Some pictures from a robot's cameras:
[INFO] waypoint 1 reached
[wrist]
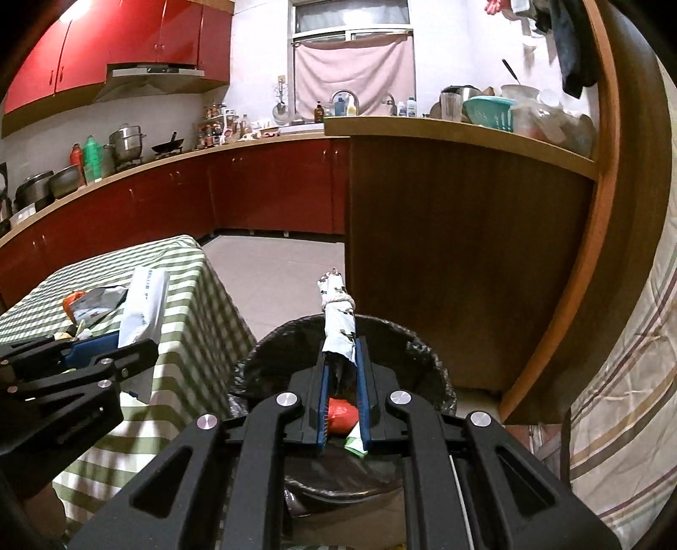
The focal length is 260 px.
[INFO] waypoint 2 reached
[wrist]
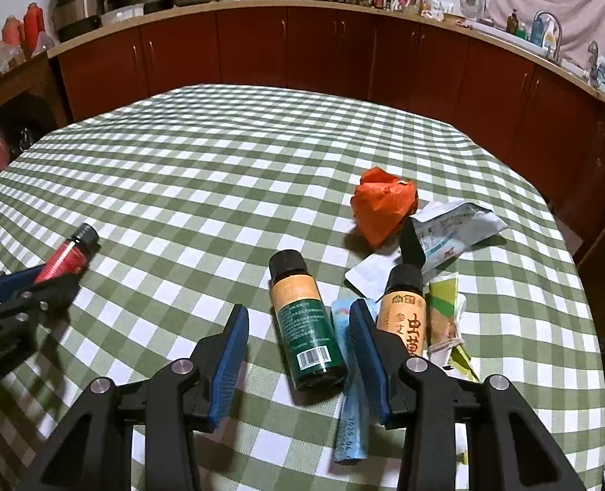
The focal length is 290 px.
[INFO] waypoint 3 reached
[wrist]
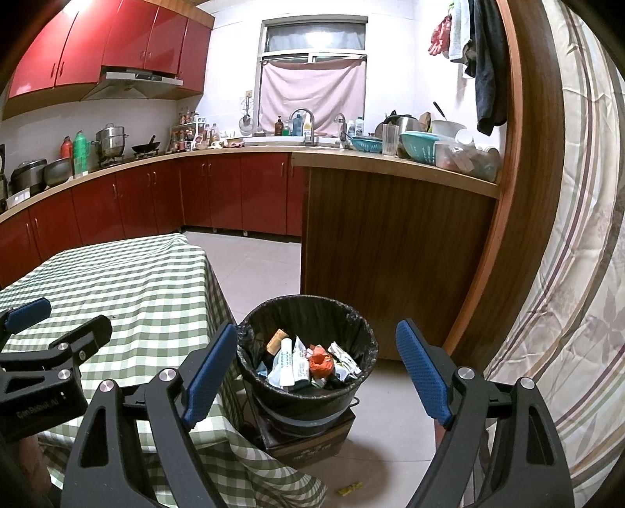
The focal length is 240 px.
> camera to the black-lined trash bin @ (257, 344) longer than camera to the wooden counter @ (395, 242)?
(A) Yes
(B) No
(B)
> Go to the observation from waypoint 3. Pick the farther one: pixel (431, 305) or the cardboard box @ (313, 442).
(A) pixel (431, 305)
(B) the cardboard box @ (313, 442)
(A)
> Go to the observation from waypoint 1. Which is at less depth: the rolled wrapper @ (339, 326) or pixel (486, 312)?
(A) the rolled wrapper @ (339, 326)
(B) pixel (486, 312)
(A)
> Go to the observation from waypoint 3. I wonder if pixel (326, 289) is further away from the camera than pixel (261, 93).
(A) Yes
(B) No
(B)
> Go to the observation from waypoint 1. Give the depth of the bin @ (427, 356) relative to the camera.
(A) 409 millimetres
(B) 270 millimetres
(B)
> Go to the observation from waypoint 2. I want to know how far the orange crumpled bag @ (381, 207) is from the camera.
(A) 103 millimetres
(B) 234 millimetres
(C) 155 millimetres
(C)
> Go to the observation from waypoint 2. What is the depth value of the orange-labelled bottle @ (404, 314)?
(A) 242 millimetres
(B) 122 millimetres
(B)
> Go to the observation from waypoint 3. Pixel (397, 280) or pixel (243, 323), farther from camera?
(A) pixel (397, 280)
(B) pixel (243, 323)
(A)
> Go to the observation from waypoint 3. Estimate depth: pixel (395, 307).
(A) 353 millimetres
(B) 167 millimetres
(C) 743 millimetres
(C)
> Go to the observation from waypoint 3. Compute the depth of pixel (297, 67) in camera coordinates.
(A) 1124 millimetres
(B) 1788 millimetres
(B)
